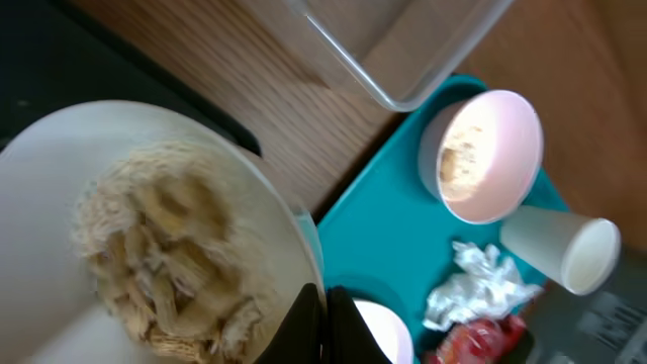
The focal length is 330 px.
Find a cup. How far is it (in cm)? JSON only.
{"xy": [567, 243], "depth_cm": 30.2}
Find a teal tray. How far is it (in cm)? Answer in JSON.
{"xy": [389, 229], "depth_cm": 32.4}
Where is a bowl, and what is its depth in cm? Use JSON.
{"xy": [497, 110], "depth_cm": 29.0}
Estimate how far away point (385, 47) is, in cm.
27.8
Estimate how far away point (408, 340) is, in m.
0.345
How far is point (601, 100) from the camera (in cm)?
39.2
